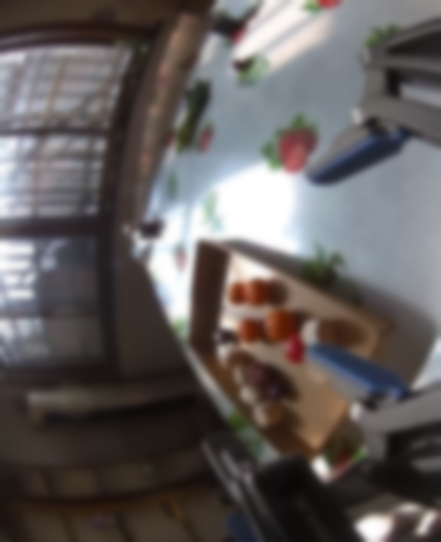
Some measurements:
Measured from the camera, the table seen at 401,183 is 14.0 centimeters away.
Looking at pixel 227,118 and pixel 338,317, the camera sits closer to pixel 338,317.
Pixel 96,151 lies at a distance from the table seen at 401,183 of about 154.2 centimeters.
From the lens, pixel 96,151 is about 119.2 centimeters away.
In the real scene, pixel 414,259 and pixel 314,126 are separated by 17.1 centimeters, point to point.
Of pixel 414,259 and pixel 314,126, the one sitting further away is pixel 314,126.
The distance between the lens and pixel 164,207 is 65.0 centimeters.
